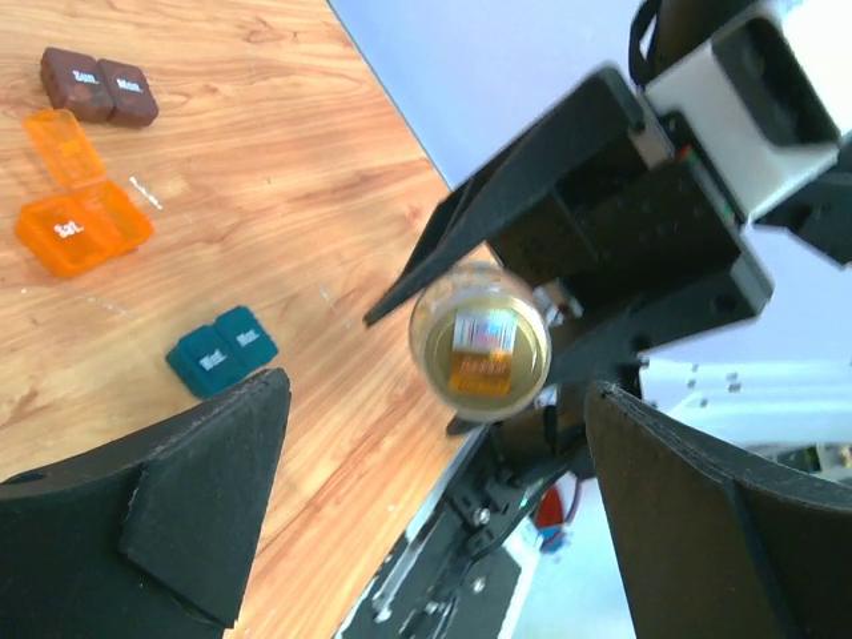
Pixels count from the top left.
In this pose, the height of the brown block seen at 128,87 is 24 mm.
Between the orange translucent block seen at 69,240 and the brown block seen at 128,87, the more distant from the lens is the brown block.
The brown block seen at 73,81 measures 32 mm across.
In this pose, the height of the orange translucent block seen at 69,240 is 24 mm.
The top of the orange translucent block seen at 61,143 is 34 mm above the table.
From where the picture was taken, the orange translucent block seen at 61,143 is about 281 mm away.
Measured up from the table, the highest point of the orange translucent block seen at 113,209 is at 22 mm.
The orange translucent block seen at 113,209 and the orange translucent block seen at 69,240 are 35 mm apart.
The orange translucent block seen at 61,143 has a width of 28 mm.
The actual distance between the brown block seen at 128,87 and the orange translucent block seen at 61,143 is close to 79 mm.
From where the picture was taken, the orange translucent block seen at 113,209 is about 297 mm away.
